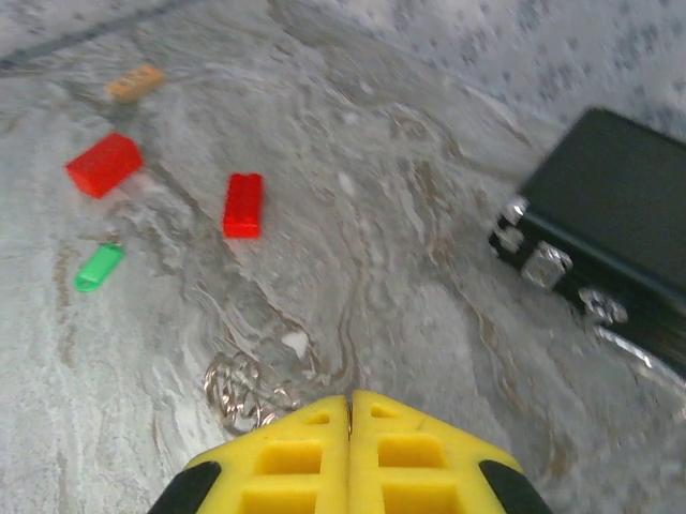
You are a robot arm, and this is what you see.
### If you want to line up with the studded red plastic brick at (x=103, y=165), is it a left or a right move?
Looks like left.

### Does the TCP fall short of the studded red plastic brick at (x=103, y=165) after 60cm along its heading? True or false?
false

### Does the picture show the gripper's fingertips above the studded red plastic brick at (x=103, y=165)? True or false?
False.

